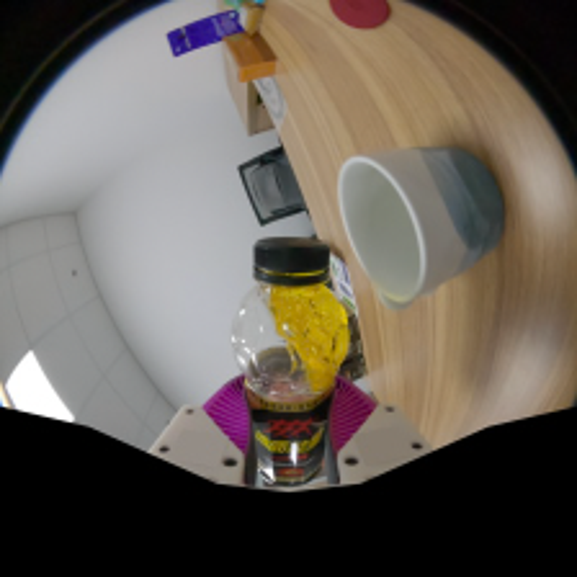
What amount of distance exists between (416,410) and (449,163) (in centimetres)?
43.9

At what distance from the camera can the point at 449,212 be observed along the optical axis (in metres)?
0.08

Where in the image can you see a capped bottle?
(292,349)

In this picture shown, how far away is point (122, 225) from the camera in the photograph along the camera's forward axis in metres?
1.48

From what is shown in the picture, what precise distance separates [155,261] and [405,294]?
6.312 feet

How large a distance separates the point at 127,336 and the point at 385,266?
2418 mm

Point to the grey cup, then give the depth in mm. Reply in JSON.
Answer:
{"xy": [418, 220], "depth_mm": 76}

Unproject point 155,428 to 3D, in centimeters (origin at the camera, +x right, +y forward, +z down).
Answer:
(-133.6, 158.3, 141.1)

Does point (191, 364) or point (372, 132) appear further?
point (191, 364)

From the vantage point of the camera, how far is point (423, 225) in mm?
76

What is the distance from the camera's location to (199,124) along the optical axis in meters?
1.32

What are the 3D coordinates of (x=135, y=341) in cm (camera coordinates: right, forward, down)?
(-155.0, 181.3, 54.2)

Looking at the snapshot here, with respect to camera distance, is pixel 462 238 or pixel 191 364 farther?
pixel 191 364

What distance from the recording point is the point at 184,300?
68.64 inches

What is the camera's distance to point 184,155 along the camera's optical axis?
4.572 ft

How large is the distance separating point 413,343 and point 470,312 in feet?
0.51

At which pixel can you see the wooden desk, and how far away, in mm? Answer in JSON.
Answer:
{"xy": [323, 117], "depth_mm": 266}

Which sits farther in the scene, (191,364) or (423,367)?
(191,364)

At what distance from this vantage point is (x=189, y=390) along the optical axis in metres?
2.03

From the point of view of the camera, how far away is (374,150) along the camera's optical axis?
0.20 meters
